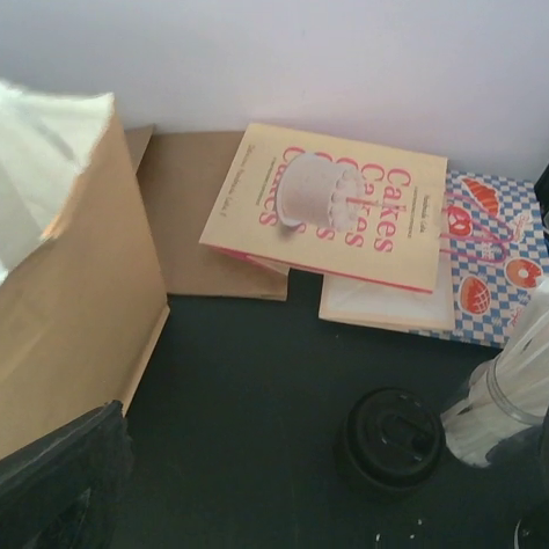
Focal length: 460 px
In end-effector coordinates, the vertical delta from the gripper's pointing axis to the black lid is 210 mm down.
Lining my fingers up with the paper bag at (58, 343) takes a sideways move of 167 mm left.
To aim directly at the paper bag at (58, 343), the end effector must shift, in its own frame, down.
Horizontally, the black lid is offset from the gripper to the right.
